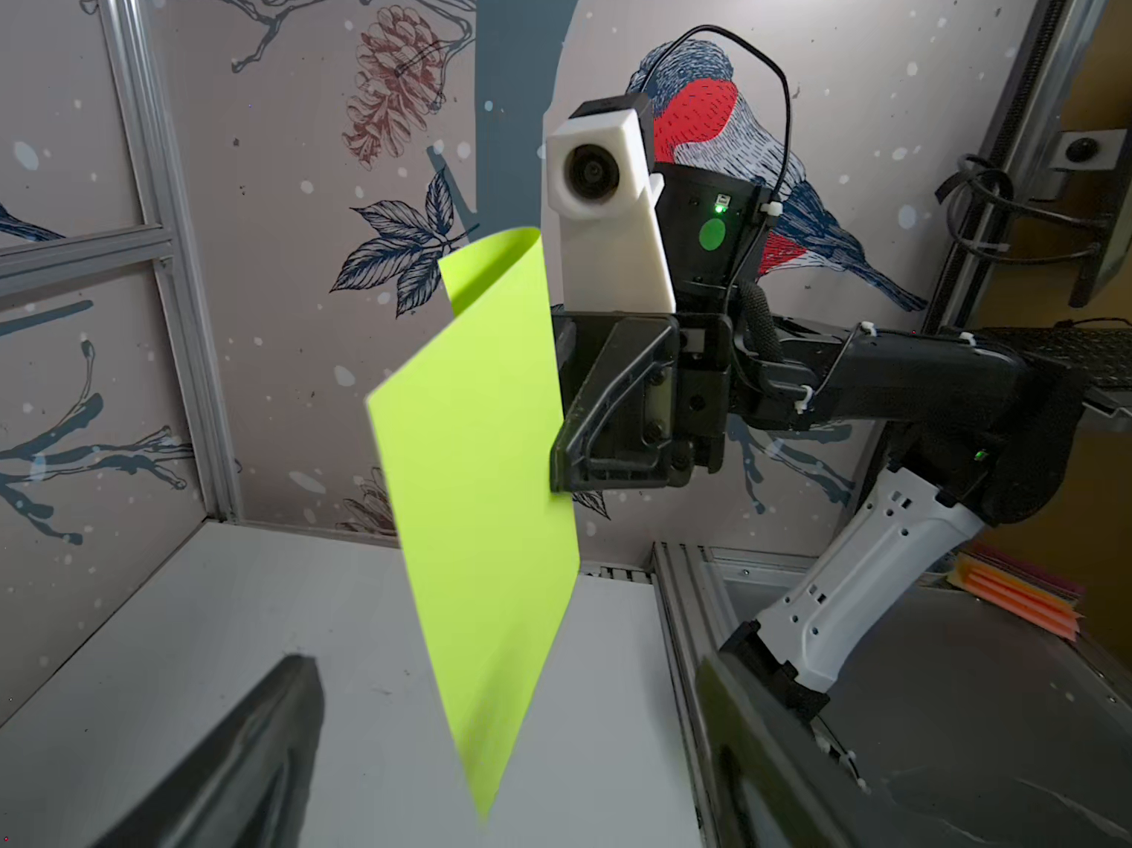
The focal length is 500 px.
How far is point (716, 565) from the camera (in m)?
0.78
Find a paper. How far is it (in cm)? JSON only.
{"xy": [482, 498], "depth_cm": 11.7}
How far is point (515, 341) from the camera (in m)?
0.12
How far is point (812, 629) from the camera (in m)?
0.44
